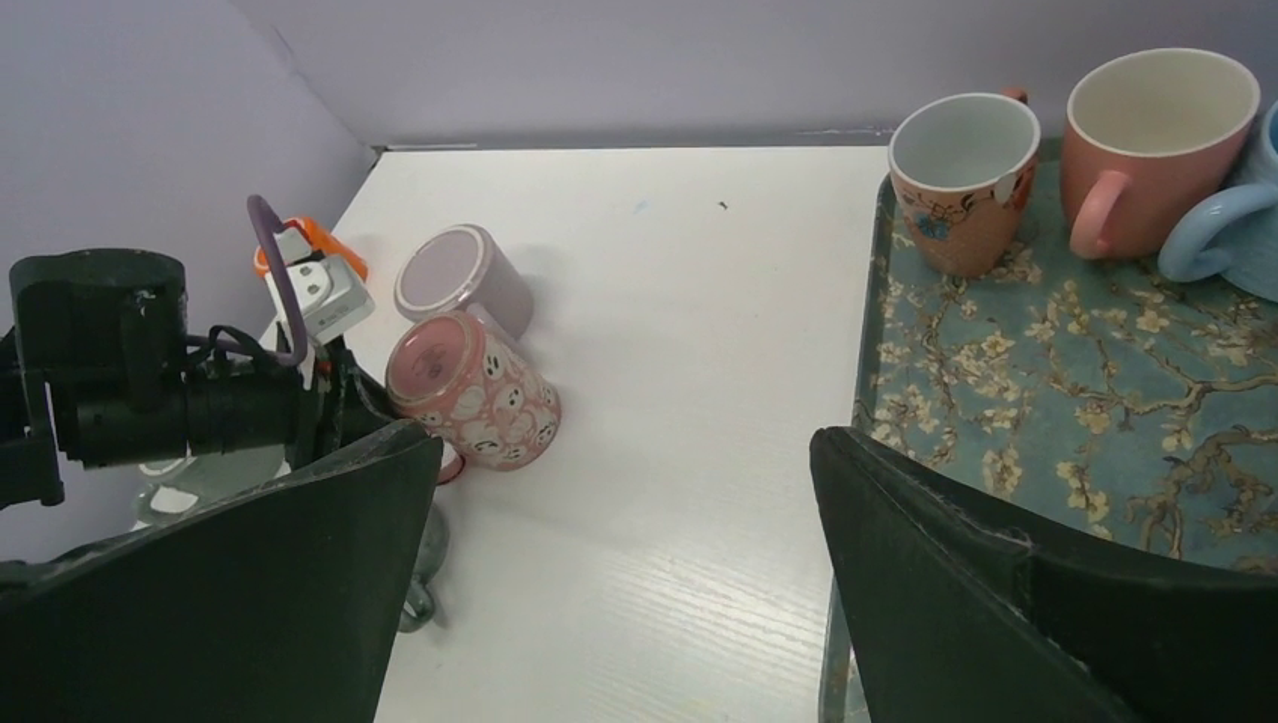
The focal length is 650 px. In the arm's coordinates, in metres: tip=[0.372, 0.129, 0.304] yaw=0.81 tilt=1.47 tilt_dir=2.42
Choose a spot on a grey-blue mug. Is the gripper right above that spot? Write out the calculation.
Grey-blue mug: at (1222, 241)
Spot straight below the gripper: (828, 648)
Offset right in the image ≈ 0.252 m
Offset up in the image ≈ 0.185 m
Image right, in the arm's axes = (cos(yaw), sin(yaw)) = (cos(0.81), sin(0.81)) = (0.689, 0.724)
Image up, in the arm's axes = (-sin(yaw), cos(yaw)) = (-0.724, 0.689)
Move = offset right × image right + offset up × image up = 0.252 × (0.689, 0.724) + 0.185 × (-0.724, 0.689) = (0.040, 0.310) m
Target = tip + move = (0.372, 0.129) + (0.040, 0.310) = (0.412, 0.439) m
Length of the move = √(0.040² + 0.310²) = 0.313 m
Lined up (within 0.02 m)? 0.313 ≥ 0.02, so no
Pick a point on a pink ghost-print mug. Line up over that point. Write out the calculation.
Pink ghost-print mug: at (463, 384)
Spot straight below the gripper: (828, 648)
Offset right in the image ≈ -0.204 m
Offset up in the image ≈ 0.165 m
Image right, in the arm's axes = (cos(yaw), sin(yaw)) = (cos(0.81), sin(0.81)) = (0.689, 0.724)
Image up, in the arm's axes = (-sin(yaw), cos(yaw)) = (-0.724, 0.689)
Move = offset right × image right + offset up × image up = -0.204 × (0.689, 0.724) + 0.165 × (-0.724, 0.689) = (-0.260, -0.034) m
Target = tip + move = (0.372, 0.129) + (-0.260, -0.034) = (0.112, 0.095) m
Length of the move = √((-0.260)² + (-0.034)²) = 0.262 m
Lined up already (within 0.02 m)? 0.262 ≥ 0.02, so no
